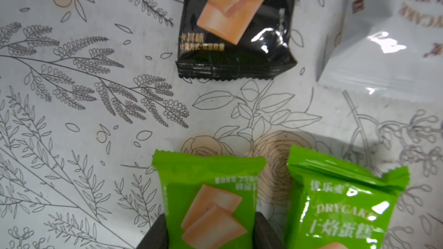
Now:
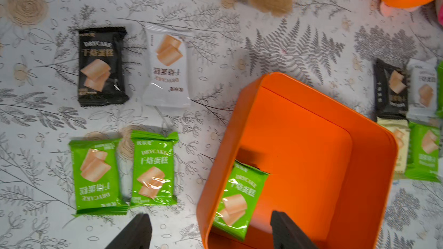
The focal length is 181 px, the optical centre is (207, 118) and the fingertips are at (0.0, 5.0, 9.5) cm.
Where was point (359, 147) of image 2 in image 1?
out of view
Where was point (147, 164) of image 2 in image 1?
[323, 236]
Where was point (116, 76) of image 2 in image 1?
[283, 0]
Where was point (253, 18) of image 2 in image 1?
out of view
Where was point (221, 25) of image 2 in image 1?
out of view
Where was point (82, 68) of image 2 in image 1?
out of view
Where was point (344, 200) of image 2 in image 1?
out of view
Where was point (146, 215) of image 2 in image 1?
out of view
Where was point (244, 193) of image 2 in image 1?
out of view
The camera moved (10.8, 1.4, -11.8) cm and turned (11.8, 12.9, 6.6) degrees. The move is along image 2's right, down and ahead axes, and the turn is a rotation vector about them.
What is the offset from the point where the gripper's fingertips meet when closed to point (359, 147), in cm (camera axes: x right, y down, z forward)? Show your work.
In image 1: out of view, so can't triangulate
Depth: about 25.0 cm
Right of the camera: about 21.1 cm
Down from the camera: about 3.8 cm
From the fingertips = (right, down, depth) - fingertips = (21.1, 3.8, 25.0) - (0.0, 5.0, 9.5) = (21.1, -1.2, 15.5) cm
Between the fingers? no
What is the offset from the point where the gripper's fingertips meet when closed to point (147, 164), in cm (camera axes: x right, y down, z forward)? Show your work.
In image 1: (323, 236)
Lens distortion: small
Corrected for the turn = (323, 236) rotated by (-11.8, -12.9, -6.6) degrees = (299, 264)
Parallax in x = 299 - 147 = 152 px
Pixels from centre = 299 - 207 = 92 px
Depth = (focal length * move right - pixels from centre * move ahead) / parallax = (181 * 10.8 - 92 * (-11.8)) / 152 = (1954.8 - (-1085.6)) / 152 = 3040.4 / 152 = 20.0 cm
Right of the camera: about -6.6 cm
Down from the camera: about 4.9 cm
From the fingertips = (right, down, depth) - fingertips = (-6.6, 4.9, 20.0) - (0.0, 5.0, 9.5) = (-6.6, -0.1, 10.5) cm
Between the fingers? no
